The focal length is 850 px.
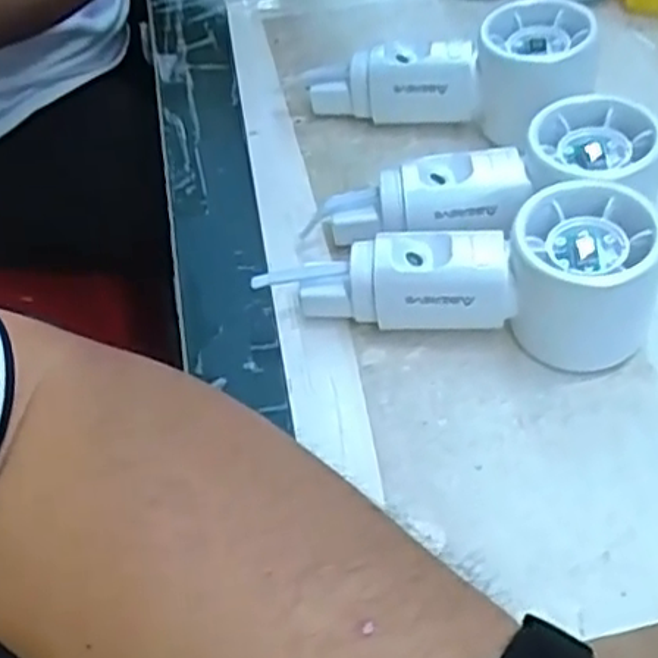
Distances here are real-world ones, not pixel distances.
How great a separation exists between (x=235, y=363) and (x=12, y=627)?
148 millimetres

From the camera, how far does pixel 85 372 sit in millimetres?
275

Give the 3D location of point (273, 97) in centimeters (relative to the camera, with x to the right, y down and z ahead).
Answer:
(-3.1, -13.2, 48.3)

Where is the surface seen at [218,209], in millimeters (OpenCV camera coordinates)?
(-57, -62, 439)

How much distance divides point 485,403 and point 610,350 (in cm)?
5.8

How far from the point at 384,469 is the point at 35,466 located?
141 millimetres

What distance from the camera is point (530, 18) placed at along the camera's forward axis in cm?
43.8

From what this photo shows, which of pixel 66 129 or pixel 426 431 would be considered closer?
pixel 426 431

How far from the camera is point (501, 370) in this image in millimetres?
364

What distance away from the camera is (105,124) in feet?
2.449

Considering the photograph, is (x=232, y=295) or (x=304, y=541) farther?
(x=232, y=295)

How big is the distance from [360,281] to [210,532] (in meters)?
0.150

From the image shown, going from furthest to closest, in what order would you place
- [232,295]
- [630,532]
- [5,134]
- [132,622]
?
[5,134] > [232,295] > [630,532] > [132,622]

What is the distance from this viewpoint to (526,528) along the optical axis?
12.46 inches

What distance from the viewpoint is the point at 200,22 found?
1.755 ft

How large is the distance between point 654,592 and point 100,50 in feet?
2.165

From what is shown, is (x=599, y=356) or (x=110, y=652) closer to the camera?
(x=110, y=652)

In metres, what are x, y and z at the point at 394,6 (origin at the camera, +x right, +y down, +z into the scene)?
(0.043, -0.213, 0.564)

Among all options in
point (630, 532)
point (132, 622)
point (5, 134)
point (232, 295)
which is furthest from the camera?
point (5, 134)

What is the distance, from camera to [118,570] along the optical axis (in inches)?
9.31

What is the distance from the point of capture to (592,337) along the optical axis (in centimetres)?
35.9

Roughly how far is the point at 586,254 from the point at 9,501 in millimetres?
229

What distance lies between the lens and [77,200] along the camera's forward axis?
0.778 metres
